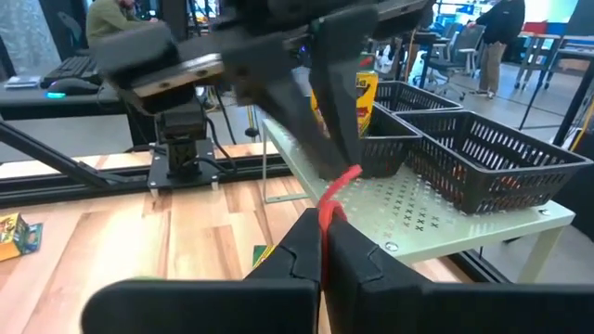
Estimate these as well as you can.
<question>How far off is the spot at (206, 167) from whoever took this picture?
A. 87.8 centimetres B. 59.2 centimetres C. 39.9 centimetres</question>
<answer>B</answer>
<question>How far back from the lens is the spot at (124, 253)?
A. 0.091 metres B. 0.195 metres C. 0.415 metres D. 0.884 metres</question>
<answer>C</answer>
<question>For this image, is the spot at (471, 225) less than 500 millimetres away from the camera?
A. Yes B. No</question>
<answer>A</answer>
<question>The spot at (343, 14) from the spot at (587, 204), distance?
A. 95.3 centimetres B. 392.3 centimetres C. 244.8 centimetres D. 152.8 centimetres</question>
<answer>C</answer>
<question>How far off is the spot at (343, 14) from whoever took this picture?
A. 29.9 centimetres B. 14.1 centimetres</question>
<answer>B</answer>
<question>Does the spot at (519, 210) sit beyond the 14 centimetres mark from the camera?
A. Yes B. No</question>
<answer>A</answer>
